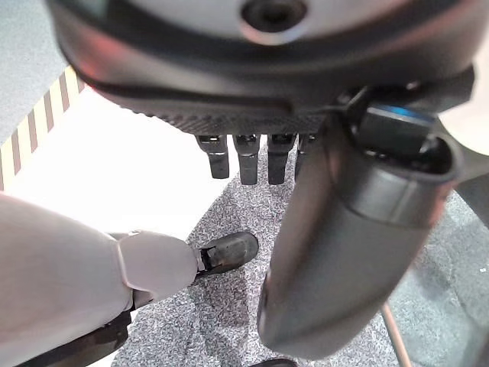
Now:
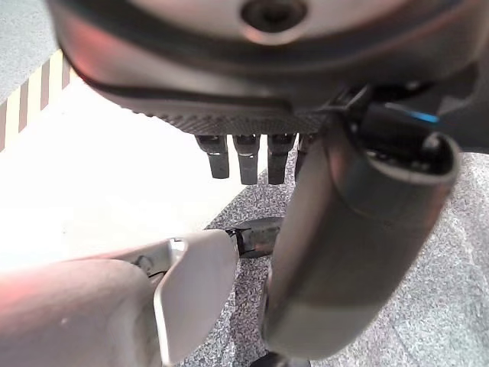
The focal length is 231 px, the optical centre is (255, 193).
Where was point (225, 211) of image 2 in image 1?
[191, 234]
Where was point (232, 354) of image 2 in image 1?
[217, 362]
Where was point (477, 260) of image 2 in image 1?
hidden
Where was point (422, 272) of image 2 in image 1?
hidden
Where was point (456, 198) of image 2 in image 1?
hidden
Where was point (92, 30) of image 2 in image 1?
on the gripper
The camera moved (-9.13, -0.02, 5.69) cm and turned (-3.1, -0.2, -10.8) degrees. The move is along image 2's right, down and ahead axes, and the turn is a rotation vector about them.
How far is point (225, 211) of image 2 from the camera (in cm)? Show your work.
Match in image 1: (191, 234)
Lens distortion: small
Corrected for the turn = (191, 234) rotated by (3.1, 0.2, 10.8) degrees = (187, 209)
Shift in x = 187 - 225 = -38 px
Pixels from centre = 187 - 255 = -68 px
Depth = (focal length * move right - pixels from centre * move ahead) / shift = (231 * (-9.13) - (-68) * 5.69) / (-38) = (-2109.03 - (-386.92)) / (-38) = -1722.11 / (-38) = 45.3 cm
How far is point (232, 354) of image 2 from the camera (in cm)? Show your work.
Match in image 1: (217, 362)
Lens distortion: small
Corrected for the turn = (217, 362) rotated by (3.1, 0.2, 10.8) degrees = (190, 334)
Shift in x = 190 - 232 = -42 px
Pixels from centre = 190 - 255 = -65 px
Depth = (focal length * move right - pixels from centre * move ahead) / shift = (231 * (-9.13) - (-65) * 5.69) / (-42) = (-2109.03 - (-369.85)) / (-42) = -1739.18 / (-42) = 41.4 cm
